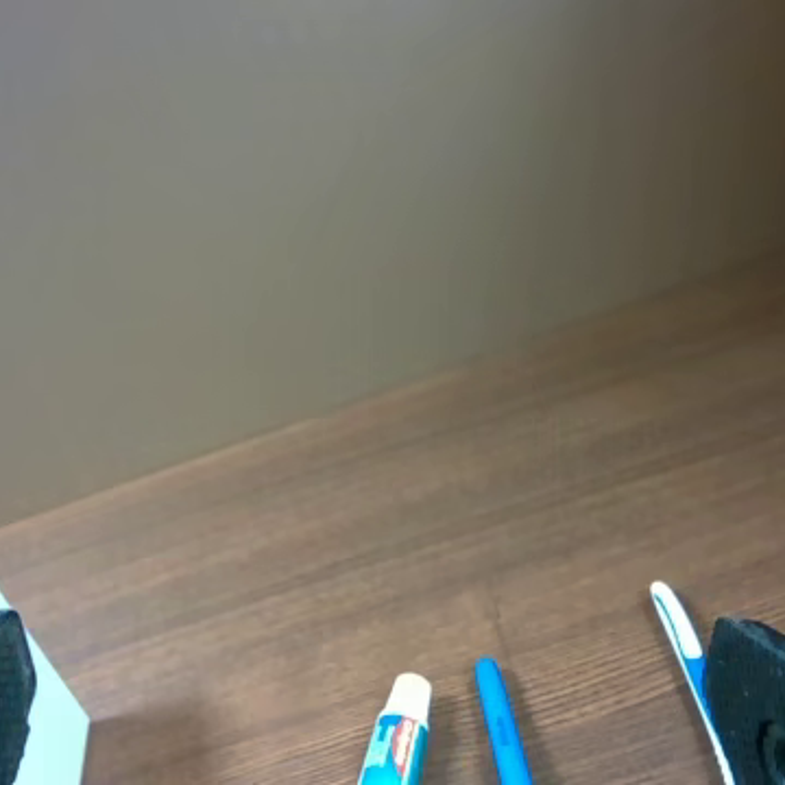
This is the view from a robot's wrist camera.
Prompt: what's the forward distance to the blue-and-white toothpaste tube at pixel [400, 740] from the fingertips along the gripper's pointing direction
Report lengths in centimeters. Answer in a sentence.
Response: For the fingertips to be even with the blue-and-white toothpaste tube at pixel [400, 740], the arm must advance 12.9 cm.

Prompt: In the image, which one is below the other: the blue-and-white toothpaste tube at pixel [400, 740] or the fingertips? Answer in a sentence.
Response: The blue-and-white toothpaste tube at pixel [400, 740] appears below the fingertips in the image.

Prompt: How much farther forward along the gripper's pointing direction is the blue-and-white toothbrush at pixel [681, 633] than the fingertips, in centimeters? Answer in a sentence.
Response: The forward offset of the blue-and-white toothbrush at pixel [681, 633] from the gripper's fingertips along the gripper's pointing direction is 16.0 cm.

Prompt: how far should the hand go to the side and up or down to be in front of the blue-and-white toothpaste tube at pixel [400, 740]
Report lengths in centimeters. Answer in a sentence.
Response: Aiming the tool tip at the blue-and-white toothpaste tube at pixel [400, 740] without moving forward requires 0.5 cm to the right and 17.7 cm down.

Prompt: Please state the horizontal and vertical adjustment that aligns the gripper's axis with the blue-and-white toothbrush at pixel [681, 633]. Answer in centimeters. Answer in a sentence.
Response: In the tool frame, pointing the fingers straight at the blue-and-white toothbrush at pixel [681, 633] calls for a shift of 12.5 cm to the right and 14.8 cm down.

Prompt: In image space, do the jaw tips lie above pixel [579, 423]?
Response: No.

